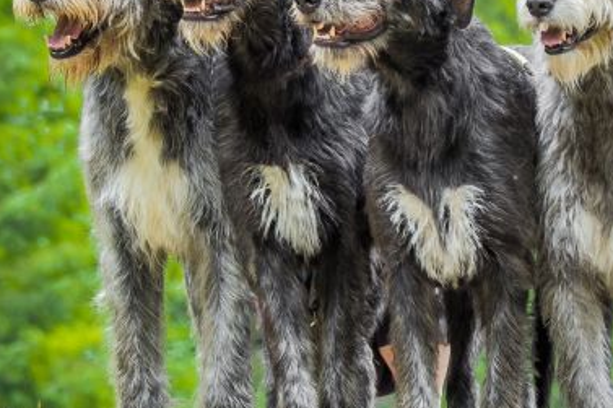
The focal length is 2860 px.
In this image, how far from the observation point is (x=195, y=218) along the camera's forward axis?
1318cm

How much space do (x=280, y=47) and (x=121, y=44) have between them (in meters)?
0.79

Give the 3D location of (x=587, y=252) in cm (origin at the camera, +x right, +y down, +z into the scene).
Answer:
(122, 21, 1240)

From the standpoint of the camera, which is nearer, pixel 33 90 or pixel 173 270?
pixel 173 270

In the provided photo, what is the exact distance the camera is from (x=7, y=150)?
31.4m

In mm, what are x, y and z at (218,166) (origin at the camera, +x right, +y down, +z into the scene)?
(-402, -171, 13100)

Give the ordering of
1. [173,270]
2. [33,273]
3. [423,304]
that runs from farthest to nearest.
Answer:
1. [33,273]
2. [173,270]
3. [423,304]

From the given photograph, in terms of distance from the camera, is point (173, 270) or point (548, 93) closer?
point (548, 93)

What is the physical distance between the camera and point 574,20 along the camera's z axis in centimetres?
1185

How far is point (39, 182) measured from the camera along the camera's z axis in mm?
31719

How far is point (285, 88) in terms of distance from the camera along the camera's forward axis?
1280cm

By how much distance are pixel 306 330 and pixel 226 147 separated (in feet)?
2.97

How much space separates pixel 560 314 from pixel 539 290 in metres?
0.41

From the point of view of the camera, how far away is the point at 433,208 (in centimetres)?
1217

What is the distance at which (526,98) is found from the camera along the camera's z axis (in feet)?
43.4

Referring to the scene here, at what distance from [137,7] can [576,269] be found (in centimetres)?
239

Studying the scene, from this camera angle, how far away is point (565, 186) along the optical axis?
1247 cm

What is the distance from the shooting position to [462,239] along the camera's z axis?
12.1 meters

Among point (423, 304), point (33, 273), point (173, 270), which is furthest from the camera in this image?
point (33, 273)

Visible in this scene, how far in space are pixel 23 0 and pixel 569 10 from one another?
254 centimetres

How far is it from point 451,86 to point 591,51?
635 mm

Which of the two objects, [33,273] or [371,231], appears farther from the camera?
[33,273]

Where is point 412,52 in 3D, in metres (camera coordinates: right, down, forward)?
(0.46, -0.66, 12.40)
